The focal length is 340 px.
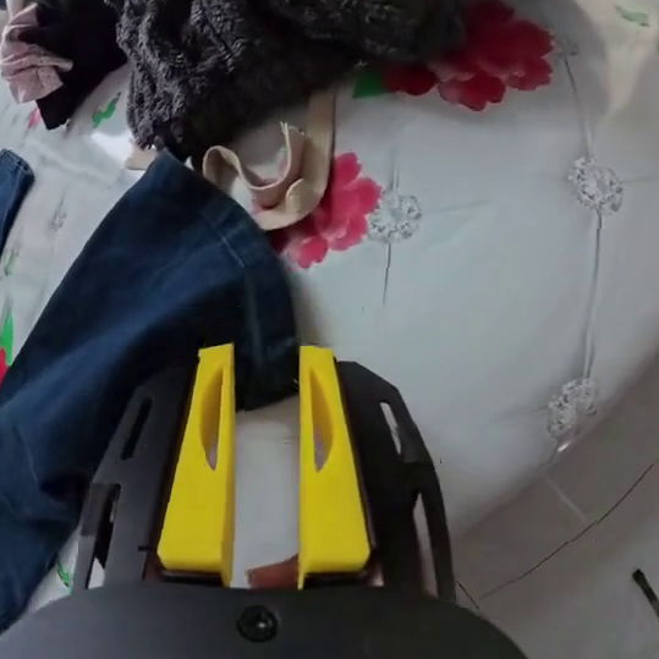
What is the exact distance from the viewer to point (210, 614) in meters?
0.04

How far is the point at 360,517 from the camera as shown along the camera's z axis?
66mm

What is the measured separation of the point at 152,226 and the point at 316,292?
0.408 feet

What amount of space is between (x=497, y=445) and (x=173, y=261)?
0.717 ft

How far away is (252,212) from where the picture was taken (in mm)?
215

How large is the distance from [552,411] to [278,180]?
19.5 cm

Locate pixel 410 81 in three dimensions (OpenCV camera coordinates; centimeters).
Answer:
(6.1, -16.2, 19.6)

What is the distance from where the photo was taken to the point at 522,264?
16.5 centimetres

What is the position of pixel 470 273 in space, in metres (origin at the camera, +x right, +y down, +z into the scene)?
(0.073, -0.029, 0.173)

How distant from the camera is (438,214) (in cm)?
18.1

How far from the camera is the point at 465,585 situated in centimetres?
15.0

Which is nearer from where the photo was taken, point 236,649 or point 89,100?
point 236,649

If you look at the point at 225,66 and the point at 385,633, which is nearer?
the point at 385,633

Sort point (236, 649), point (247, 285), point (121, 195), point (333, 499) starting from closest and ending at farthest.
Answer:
point (236, 649), point (333, 499), point (247, 285), point (121, 195)

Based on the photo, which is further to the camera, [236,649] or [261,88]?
[261,88]

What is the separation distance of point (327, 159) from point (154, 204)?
0.12 meters

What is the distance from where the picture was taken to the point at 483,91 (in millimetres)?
182

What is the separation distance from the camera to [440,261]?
0.584ft

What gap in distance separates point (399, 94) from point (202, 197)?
0.482ft

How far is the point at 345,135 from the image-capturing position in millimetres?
203

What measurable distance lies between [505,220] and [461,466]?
0.415ft

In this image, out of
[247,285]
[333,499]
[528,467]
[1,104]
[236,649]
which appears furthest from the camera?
[1,104]

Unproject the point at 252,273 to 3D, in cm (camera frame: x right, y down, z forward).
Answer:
(-4.3, -3.2, 18.9)
